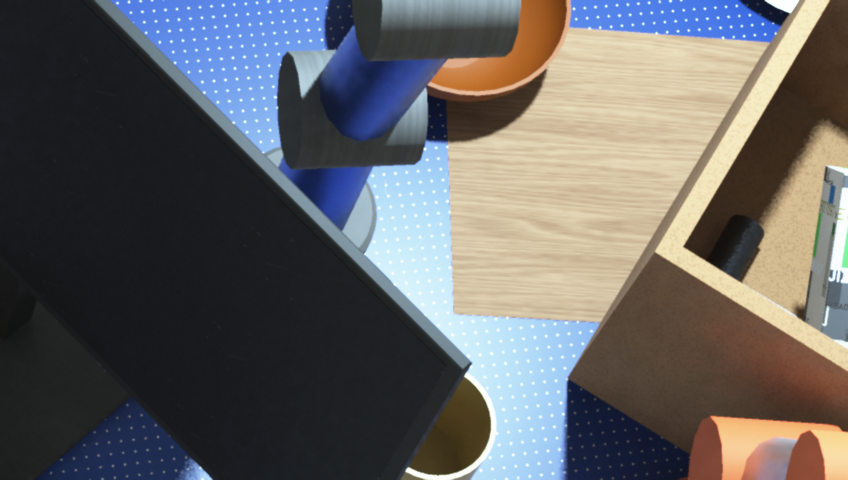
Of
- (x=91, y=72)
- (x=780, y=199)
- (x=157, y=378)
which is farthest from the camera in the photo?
(x=780, y=199)

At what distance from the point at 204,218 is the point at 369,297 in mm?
133

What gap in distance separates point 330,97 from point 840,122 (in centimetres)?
50.1

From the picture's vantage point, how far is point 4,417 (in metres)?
2.23

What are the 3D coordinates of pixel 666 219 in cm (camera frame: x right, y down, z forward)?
(16.4, -1.4, 230.9)

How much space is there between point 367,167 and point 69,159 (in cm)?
30.0

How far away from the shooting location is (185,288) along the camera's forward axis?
194.4cm

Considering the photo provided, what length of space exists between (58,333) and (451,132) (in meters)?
0.32

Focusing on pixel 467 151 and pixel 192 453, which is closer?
pixel 192 453

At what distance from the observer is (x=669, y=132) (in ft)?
7.97

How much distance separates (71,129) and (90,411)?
14.46 inches

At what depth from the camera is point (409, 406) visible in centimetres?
182.6

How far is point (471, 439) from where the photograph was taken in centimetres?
225.6

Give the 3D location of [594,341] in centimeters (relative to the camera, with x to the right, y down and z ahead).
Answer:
(11.3, 6.7, 227.2)

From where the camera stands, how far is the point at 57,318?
212.2 cm

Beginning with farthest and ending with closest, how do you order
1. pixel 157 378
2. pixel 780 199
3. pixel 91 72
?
pixel 780 199 > pixel 157 378 > pixel 91 72

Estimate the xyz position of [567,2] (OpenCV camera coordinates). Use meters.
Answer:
(0.100, -0.166, 2.387)

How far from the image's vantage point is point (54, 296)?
2.10 meters

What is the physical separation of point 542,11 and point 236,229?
0.62m

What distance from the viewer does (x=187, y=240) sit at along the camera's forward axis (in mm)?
1899

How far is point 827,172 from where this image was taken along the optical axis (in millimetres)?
2271

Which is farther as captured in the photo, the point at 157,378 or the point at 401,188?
the point at 401,188
